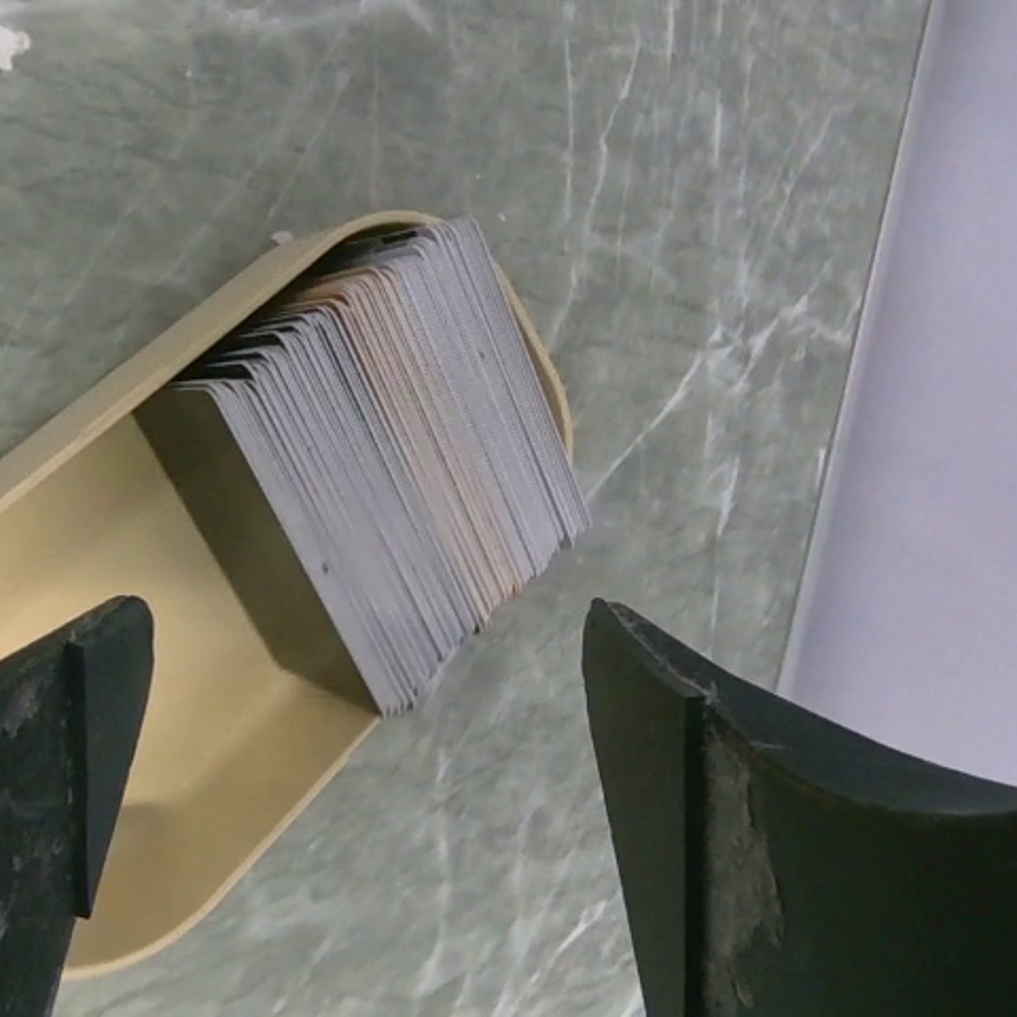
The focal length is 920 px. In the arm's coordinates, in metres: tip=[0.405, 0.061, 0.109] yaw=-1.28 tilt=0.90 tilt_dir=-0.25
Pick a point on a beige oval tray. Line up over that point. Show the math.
Beige oval tray: pixel (117, 509)
Going straight down, the gripper lands at: (158, 532)
Offset right in the picture ≈ -0.010 m
Offset up in the picture ≈ 0.006 m
Picture right, in the arm's axes = (cos(yaw), sin(yaw)) = (cos(-1.28), sin(-1.28)) = (0.287, -0.958)
Picture up, in the arm's axes = (-sin(yaw), cos(yaw)) = (0.958, 0.287)
Move = offset right * picture right + offset up * picture up = -0.010 * (0.287, -0.958) + 0.006 * (0.958, 0.287) = (0.003, 0.011) m
New position = tip + move = (0.405, 0.061) + (0.003, 0.011) = (0.408, 0.072) m
Distance to move = sqrt(0.003^2 + 0.011^2) = 0.011 m
Lined up to begin with (within 0.02 m)? 0.011 < 0.02, so yes
